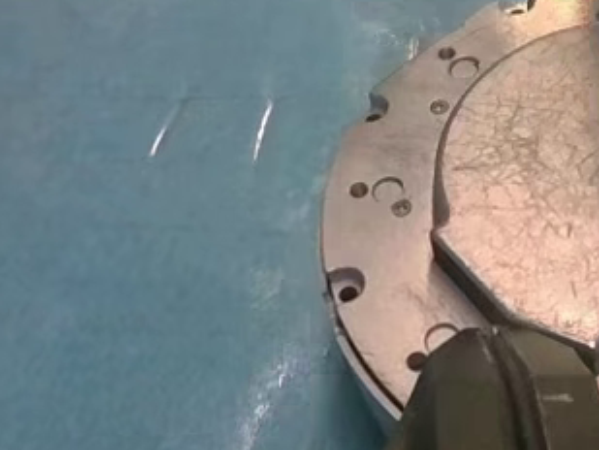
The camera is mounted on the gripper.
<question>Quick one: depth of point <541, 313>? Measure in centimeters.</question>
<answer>9.9 cm</answer>
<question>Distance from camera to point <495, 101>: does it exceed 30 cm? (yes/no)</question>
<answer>no</answer>
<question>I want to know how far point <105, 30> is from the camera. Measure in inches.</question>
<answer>8.8 in</answer>
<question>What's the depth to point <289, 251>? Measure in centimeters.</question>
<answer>15.9 cm</answer>
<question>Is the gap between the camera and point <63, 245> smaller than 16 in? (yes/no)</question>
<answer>yes</answer>
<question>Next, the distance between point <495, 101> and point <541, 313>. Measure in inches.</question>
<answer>1.5 in</answer>
